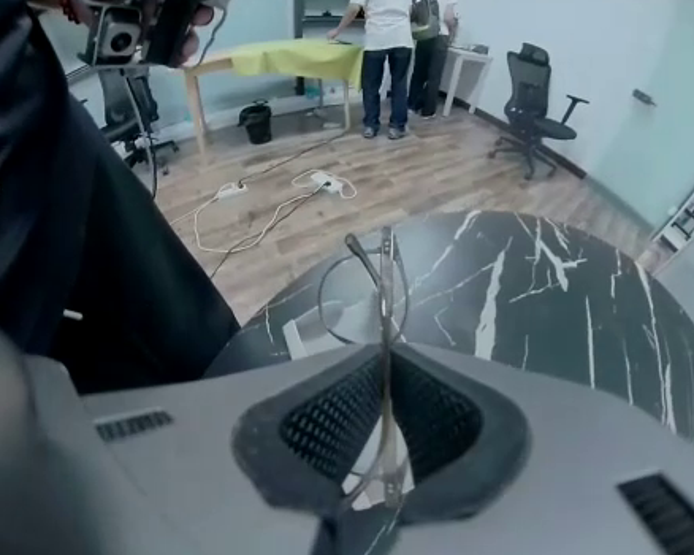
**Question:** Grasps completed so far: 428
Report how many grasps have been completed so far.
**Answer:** So far, 428 grasps have been completed.

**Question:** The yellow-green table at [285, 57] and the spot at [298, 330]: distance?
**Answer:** 1.78 m

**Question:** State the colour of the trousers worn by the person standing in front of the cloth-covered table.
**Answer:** The trousers are dark blue.

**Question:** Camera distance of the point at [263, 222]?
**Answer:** 1.25 m

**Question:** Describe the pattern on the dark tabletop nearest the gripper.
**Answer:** It has a marble-like pattern of white streaks.

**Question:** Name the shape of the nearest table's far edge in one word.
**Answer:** Curved

